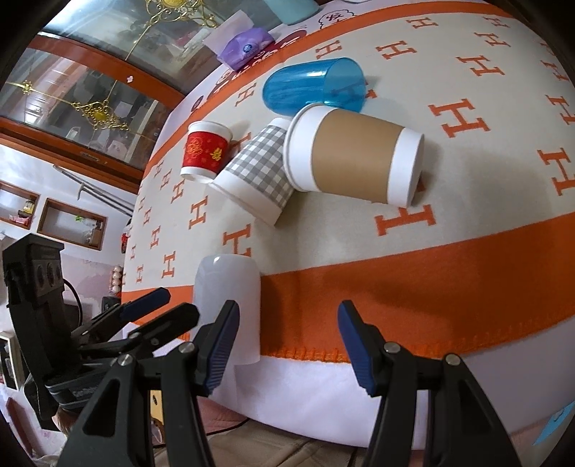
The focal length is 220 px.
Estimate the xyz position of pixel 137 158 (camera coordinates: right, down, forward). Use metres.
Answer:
(-0.909, -0.535, 1.022)

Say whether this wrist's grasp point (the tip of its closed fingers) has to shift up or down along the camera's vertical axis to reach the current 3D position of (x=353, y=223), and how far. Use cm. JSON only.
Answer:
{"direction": "up", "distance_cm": 5.5}

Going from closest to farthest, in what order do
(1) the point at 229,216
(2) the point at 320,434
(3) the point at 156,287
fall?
1. (2) the point at 320,434
2. (1) the point at 229,216
3. (3) the point at 156,287

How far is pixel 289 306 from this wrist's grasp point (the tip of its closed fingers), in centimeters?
5.5

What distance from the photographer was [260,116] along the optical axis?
27.7 cm

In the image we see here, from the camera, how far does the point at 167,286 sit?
319mm

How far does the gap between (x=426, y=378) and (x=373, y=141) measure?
0.121m

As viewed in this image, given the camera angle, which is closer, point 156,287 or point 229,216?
point 229,216

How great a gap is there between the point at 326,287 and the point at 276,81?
21.3 cm

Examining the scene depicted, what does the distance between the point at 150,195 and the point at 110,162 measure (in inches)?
35.47

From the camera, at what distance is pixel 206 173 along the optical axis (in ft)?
0.873

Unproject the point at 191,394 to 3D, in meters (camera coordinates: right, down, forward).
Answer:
(-0.032, 0.048, 0.055)

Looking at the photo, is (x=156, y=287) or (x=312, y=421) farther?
(x=156, y=287)

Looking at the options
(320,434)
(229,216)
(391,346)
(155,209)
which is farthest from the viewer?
(155,209)

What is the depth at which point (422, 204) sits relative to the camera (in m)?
0.136

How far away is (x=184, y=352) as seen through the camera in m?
0.074

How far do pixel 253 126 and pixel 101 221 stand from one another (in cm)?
170.3

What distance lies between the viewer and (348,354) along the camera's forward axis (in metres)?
0.096

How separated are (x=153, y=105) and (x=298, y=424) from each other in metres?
1.175

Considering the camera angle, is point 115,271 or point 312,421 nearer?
point 312,421

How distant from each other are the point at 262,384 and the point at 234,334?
10.9 centimetres

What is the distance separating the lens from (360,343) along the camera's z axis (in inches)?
3.24

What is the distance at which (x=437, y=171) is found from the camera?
0.433 ft

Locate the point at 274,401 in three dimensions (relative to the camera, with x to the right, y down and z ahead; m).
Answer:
(-0.013, 0.144, 0.169)

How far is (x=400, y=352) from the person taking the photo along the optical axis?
7.2 centimetres

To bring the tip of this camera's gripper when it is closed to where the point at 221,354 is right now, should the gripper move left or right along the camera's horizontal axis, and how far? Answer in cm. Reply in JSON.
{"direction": "left", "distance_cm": 3.0}

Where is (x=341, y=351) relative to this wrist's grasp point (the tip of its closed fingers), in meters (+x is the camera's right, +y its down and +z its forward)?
(0.038, 0.041, 0.018)
